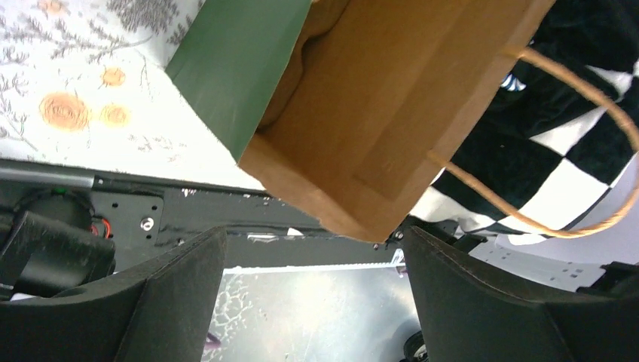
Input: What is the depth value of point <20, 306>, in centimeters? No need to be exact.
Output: 4
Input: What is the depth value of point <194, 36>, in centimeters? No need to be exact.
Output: 30
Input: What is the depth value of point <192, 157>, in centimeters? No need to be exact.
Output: 39
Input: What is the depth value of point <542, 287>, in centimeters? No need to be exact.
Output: 7
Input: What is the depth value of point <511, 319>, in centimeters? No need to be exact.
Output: 6
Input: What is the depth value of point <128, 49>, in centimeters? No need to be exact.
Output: 31
